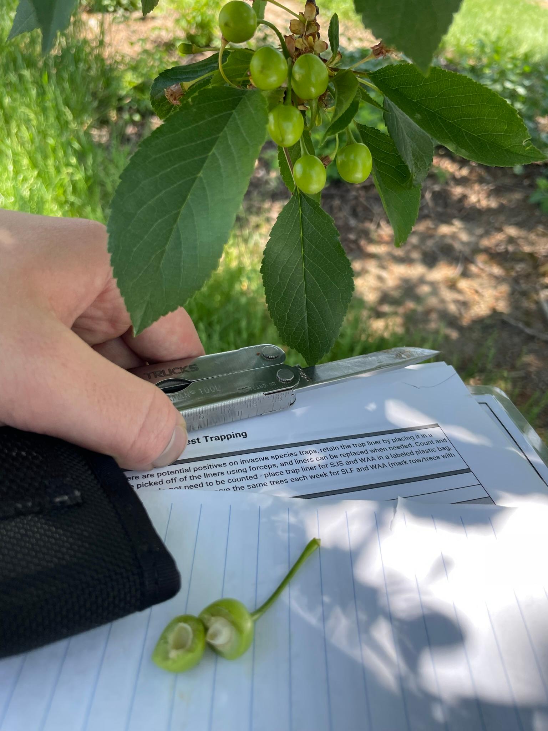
The folding knife blade has a depth from the camera of 35.6 cm.
